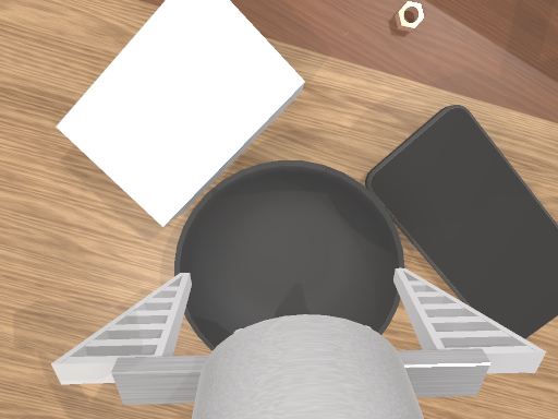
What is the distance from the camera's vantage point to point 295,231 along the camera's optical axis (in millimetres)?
225

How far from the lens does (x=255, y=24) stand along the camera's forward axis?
0.21 meters

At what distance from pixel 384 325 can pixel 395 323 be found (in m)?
0.04

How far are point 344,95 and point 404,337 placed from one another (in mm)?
165

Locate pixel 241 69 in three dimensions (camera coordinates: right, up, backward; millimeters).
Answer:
(-18, 68, -172)

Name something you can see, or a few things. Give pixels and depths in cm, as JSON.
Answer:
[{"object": "bowl", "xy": [288, 250], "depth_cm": 22.8}, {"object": "phone", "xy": [473, 219], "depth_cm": 21.8}, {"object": "box", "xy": [181, 104], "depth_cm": 17.5}, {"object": "nut", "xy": [416, 13], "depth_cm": 20.1}]

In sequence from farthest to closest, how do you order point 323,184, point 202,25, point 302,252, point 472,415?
point 472,415, point 302,252, point 323,184, point 202,25

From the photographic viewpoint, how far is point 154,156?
180 mm

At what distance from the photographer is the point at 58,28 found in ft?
0.68

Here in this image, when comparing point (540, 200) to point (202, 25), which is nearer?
point (202, 25)

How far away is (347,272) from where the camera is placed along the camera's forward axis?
0.23 meters

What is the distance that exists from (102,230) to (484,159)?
241 mm

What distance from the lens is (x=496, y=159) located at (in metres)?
0.21

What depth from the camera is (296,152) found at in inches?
8.67

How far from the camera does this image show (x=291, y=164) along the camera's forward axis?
0.19 m

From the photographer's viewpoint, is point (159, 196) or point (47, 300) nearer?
point (159, 196)

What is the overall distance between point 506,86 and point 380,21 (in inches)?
3.33

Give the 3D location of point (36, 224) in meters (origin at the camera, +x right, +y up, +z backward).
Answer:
(-0.157, -0.010, -0.231)
